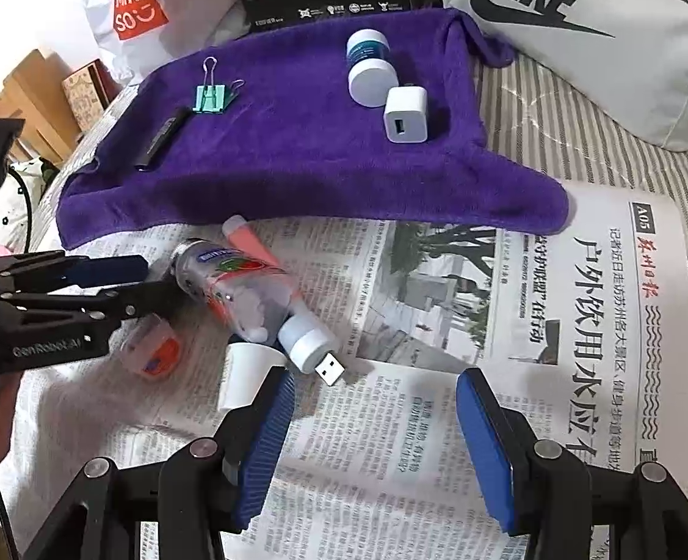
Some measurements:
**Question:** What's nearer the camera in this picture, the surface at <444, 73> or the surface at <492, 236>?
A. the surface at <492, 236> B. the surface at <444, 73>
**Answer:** A. the surface at <492, 236>

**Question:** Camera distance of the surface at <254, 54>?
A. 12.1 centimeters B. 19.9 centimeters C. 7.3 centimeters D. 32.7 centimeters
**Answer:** D. 32.7 centimeters

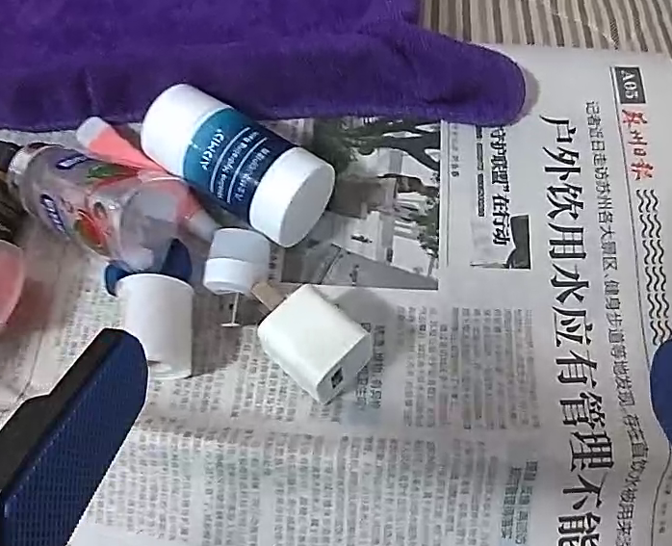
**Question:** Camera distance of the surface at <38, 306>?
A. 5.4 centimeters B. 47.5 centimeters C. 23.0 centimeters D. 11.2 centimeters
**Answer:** C. 23.0 centimeters

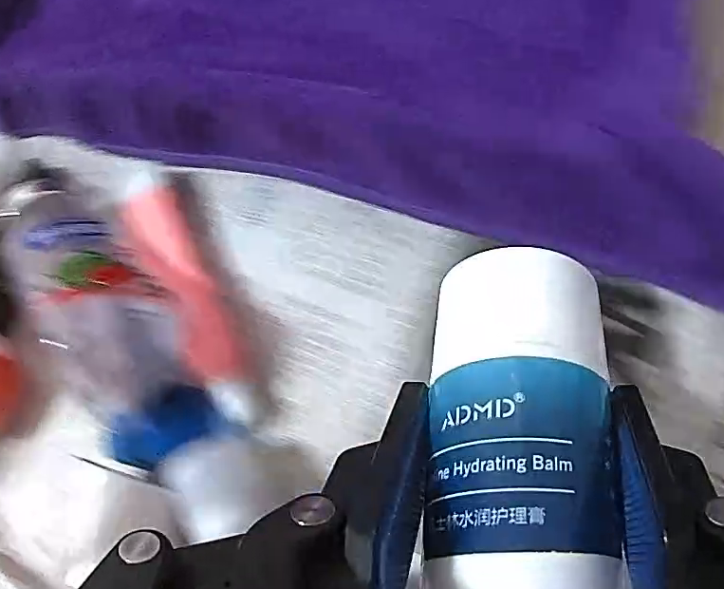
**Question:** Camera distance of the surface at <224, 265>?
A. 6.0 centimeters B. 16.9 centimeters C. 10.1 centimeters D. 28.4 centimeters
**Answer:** B. 16.9 centimeters

